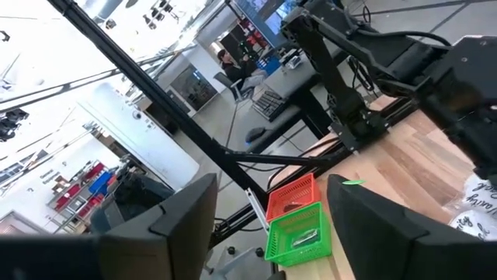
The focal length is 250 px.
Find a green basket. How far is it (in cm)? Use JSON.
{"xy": [307, 218], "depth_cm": 61.8}
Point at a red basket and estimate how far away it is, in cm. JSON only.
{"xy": [297, 194], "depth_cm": 72.1}
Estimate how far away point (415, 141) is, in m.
0.60
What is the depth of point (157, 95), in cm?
66.6
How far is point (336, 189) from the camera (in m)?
0.10
